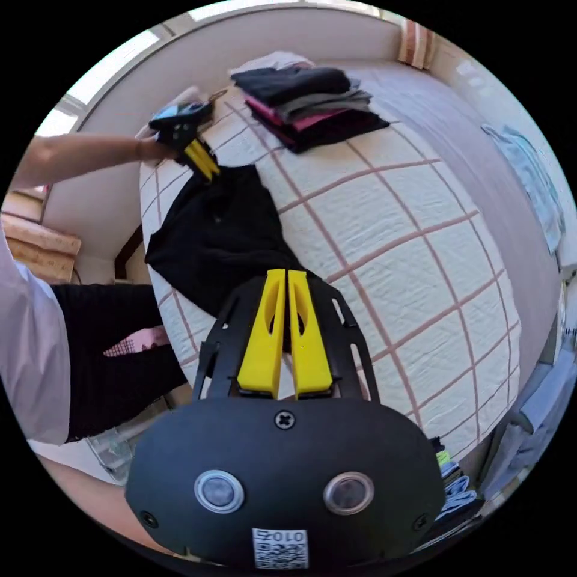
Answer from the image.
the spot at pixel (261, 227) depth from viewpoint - 31cm
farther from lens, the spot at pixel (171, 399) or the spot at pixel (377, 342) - the spot at pixel (171, 399)
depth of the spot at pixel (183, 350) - 36cm
